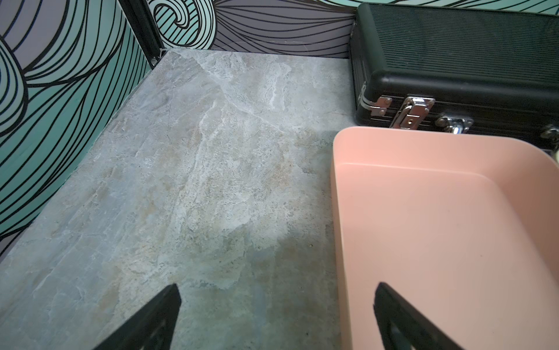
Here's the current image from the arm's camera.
[request] whether the spot at pixel (154, 23) is farther from the viewer than the spot at pixel (474, 73)
(Y/N)
[reply] Y
[request] camera distance: the spot at pixel (217, 39) less than the spot at pixel (178, 216)? (Y/N)
[reply] N
[request] What's the as-the-crow-flies distance from the spot at pixel (383, 167) to the spot at pixel (474, 73)? (in cm)
[reply] around 12.1 cm
[request] Less than 10 cm between the lens and the spot at pixel (73, 243)? (Y/N)
[reply] N
[request] the depth at the spot at pixel (294, 220)? (in cm)
[reply] around 18.3 cm
[request] Could you estimate how far the spot at pixel (383, 167) is from the camera? (in cm)
[reply] around 21.2 cm
